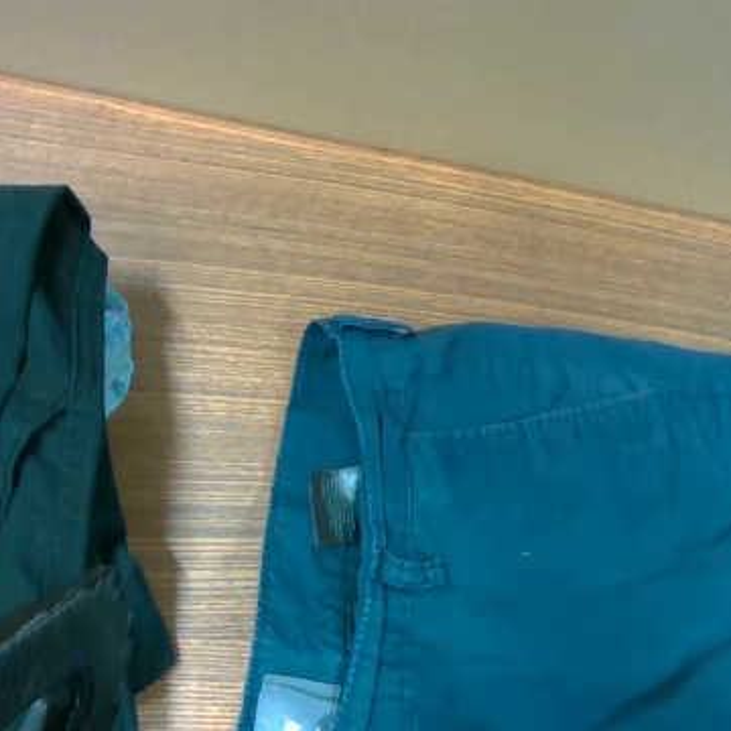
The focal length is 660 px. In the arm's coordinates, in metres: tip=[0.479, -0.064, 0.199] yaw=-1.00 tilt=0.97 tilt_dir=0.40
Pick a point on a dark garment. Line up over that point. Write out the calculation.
Dark garment: at (608, 476)
Going straight down, the gripper lands at: (325, 673)
Gap right in the image ≈ 0.137 m
Gap up in the image ≈ 0.097 m
Image right, in the arm's axes = (cos(yaw), sin(yaw)) = (cos(-1.00), sin(-1.00)) = (0.540, -0.841)
Image up, in the arm's axes = (-sin(yaw), cos(yaw)) = (0.841, 0.540)
Move = gap right · image right + gap up · image up = 0.137 · (0.540, -0.841) + 0.097 · (0.841, 0.540) = (0.156, -0.063) m
New position = tip + move = (0.479, -0.064) + (0.156, -0.063) = (0.635, -0.127) m
Length of the move = √(0.156² + (-0.063)²) = 0.168 m
Lined up before moving (within 0.02 m)? 0.168 ≥ 0.02, so no
